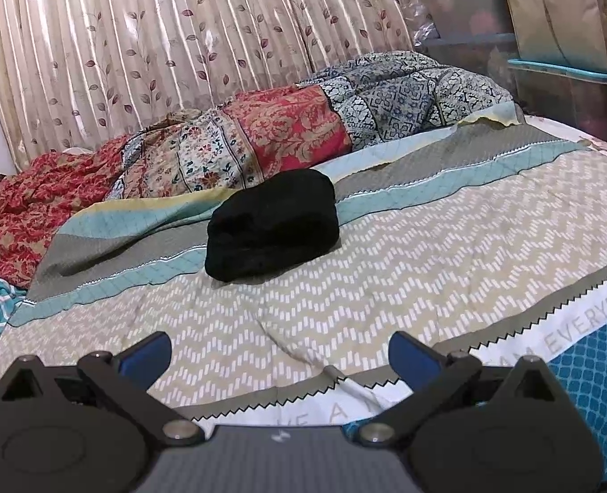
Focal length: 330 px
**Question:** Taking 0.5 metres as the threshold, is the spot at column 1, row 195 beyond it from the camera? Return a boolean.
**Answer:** true

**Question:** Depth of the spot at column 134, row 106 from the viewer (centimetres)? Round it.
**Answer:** Its depth is about 119 centimetres.

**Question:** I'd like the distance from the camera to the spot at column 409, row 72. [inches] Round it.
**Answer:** I'd say 32 inches.

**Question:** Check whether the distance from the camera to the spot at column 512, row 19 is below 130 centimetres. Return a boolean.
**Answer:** true

